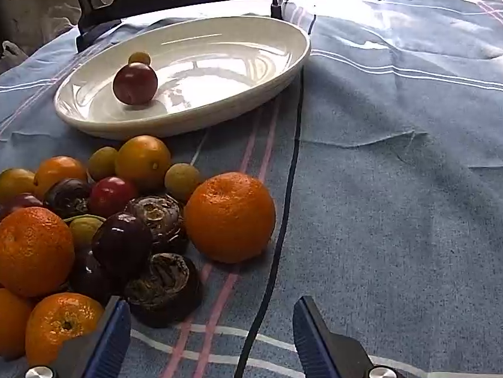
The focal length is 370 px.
[request] If a reach ended at the small red tomato at (112,193) instead of the large orange at (228,215), which way must the arm go to fix it, right or left? Format: JSON
[reply] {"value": "right"}
[request] Someone behind the camera has a finger on the small orange at (65,315). Should I tell them to slide it left or right to reach the large orange at (228,215)? Format: JSON
[reply] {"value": "right"}
[request] Suppose the small red tomato at (112,193) gets flicked horizontally so it leaves the picture as soon as possible. Does it go left or right? Format: JSON
[reply] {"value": "left"}
